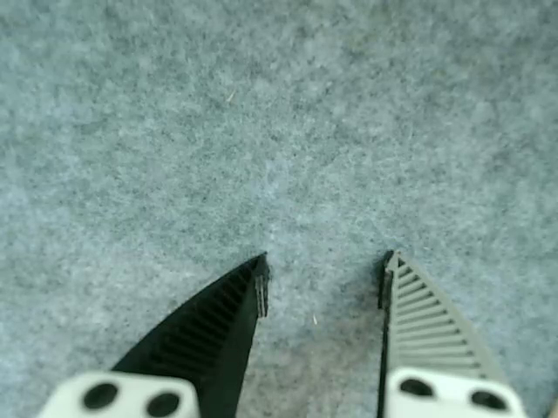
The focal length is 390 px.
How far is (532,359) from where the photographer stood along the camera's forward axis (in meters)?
0.147

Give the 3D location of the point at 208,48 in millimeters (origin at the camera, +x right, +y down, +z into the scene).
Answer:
(-21, -49, 122)

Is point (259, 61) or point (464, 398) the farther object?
point (259, 61)

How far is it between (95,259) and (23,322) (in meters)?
0.036

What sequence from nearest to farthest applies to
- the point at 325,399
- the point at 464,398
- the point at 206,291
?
1. the point at 464,398
2. the point at 206,291
3. the point at 325,399

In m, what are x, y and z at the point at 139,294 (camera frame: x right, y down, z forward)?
(-0.048, 0.031, 0.138)

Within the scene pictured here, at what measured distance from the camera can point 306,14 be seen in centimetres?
12.0

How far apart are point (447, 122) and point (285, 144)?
0.175ft

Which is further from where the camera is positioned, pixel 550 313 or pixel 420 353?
pixel 550 313

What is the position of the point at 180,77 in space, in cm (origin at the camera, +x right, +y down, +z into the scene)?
(-3.0, -4.0, 12.3)

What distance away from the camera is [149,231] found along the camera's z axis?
0.438 ft

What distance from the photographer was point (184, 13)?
119 millimetres

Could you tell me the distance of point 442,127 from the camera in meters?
0.129

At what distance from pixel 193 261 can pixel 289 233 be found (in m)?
0.035

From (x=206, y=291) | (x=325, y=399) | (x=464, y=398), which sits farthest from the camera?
(x=325, y=399)

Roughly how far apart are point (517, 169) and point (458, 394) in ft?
0.298

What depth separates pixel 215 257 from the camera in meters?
0.136

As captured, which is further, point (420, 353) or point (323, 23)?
point (323, 23)

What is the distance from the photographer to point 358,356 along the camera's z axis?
0.483ft

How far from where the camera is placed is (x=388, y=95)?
0.414ft

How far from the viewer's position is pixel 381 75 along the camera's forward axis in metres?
0.125

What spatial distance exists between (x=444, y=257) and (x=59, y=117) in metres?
0.136

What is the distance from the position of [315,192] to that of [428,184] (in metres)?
0.038
